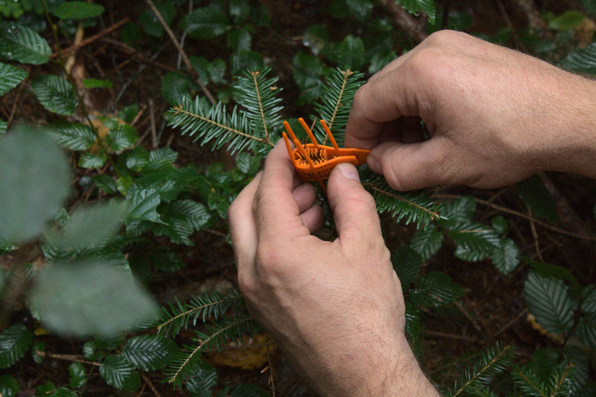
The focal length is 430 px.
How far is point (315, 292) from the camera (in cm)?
23.2
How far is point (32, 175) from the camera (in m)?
0.155
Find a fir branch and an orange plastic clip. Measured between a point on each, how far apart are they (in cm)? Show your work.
Fir branch: at (216, 124), depth ≈ 28.2 cm
Orange plastic clip: at (319, 155), depth ≈ 27.7 cm
Offset in the image plane ≈ 7.1 cm
Depth offset = 28.2 - 27.7 = 0.5 cm
Straight-line distance = √(offset in the image plane² + depth offset²) = √(7.1² + 0.5²) = 7.1 cm
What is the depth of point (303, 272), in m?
0.231
